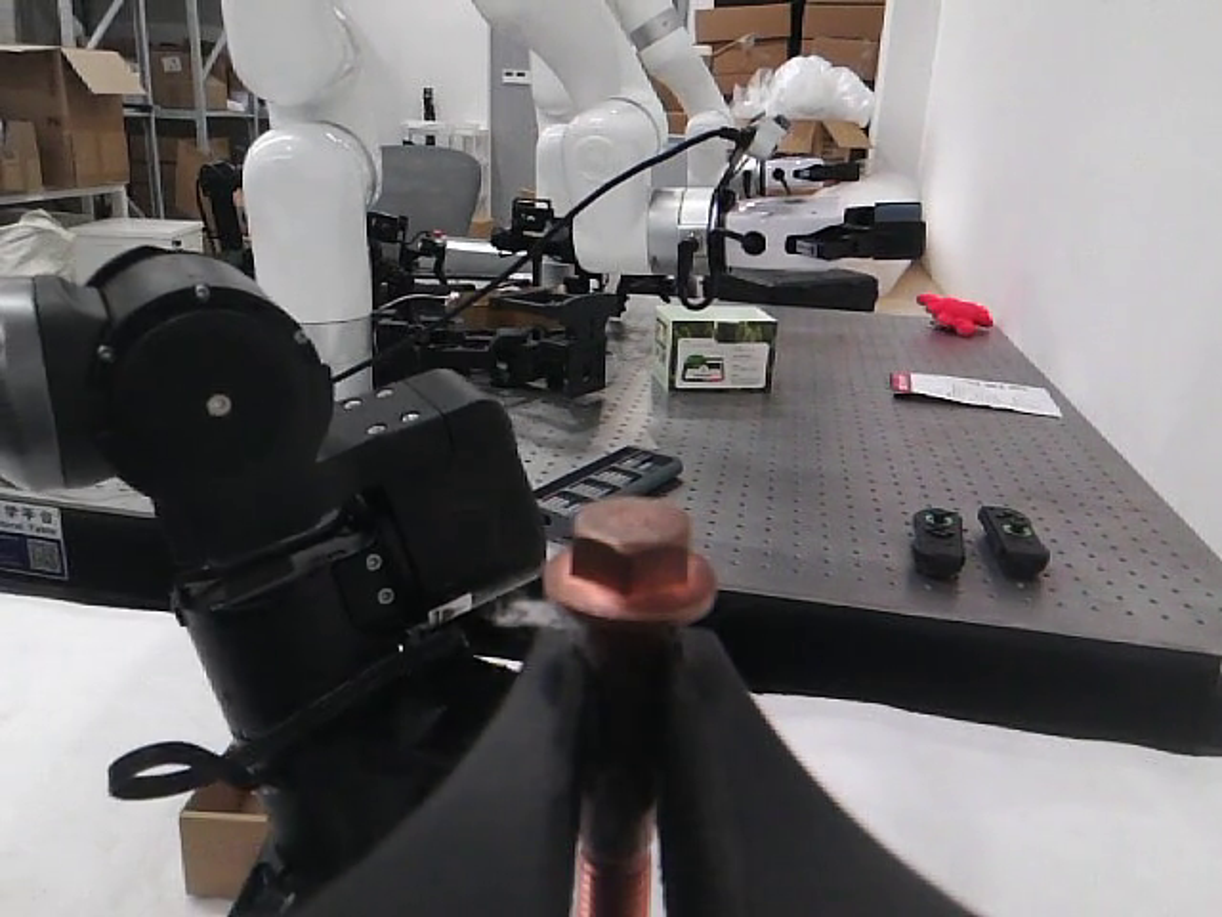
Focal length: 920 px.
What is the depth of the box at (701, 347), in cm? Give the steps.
Physical size ≈ 15.6 cm
Endpoints: (655, 347), (774, 347)
Size in the image = 774 − 655 = 119 px
Distance from the camera = focal length × physical size ÷ size in the image = 920 × 15.6 ÷ 119 = 120.6 cm
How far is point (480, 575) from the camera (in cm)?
30.4
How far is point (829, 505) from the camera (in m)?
0.879
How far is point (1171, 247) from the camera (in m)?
0.985
